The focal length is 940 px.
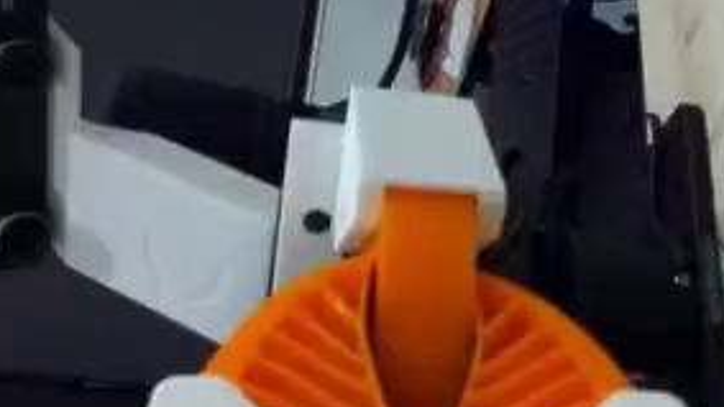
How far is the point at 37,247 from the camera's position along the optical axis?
13.34 inches

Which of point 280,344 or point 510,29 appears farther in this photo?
point 510,29

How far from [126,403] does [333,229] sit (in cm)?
164.2

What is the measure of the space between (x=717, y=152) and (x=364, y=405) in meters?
0.335

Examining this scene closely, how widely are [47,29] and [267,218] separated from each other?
94mm

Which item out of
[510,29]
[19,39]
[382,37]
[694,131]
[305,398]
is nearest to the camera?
[305,398]

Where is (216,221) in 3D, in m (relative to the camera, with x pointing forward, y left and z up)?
(0.303, 0.047, -0.006)

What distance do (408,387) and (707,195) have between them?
1.020ft

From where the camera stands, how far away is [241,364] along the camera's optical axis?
166mm

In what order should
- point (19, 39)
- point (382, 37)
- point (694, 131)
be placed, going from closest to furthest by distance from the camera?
point (19, 39), point (694, 131), point (382, 37)

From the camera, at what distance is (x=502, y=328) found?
172mm

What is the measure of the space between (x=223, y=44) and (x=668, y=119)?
1.982 metres

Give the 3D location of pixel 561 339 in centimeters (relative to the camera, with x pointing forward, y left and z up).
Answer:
(16.9, -3.7, -2.5)

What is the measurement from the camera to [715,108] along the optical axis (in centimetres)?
45.5

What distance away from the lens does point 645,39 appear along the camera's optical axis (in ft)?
1.855

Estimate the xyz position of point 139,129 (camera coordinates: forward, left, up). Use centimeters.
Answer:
(34.7, 8.1, 2.7)

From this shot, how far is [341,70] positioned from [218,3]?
376 mm

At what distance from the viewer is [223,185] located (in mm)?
307

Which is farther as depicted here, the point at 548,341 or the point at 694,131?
the point at 694,131

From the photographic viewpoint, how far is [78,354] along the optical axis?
2065 millimetres

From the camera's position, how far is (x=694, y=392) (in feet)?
1.337

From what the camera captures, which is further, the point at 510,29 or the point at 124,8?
the point at 124,8

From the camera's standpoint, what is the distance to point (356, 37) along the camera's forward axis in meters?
2.364
